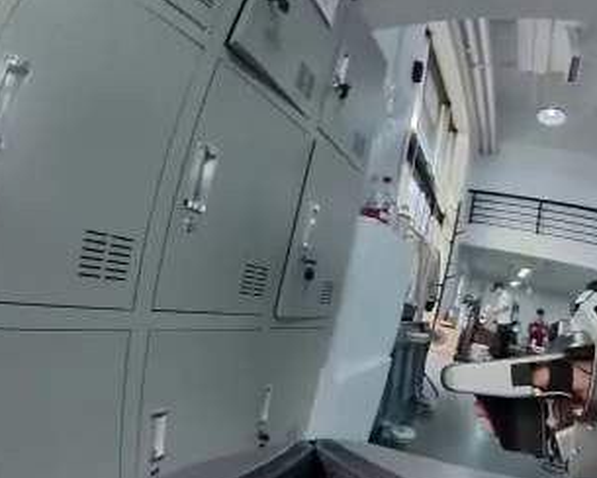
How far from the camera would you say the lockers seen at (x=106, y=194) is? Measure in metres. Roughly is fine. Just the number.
0.34
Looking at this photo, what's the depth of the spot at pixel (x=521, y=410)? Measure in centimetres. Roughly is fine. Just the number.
18
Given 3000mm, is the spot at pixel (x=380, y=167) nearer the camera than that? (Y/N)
Y
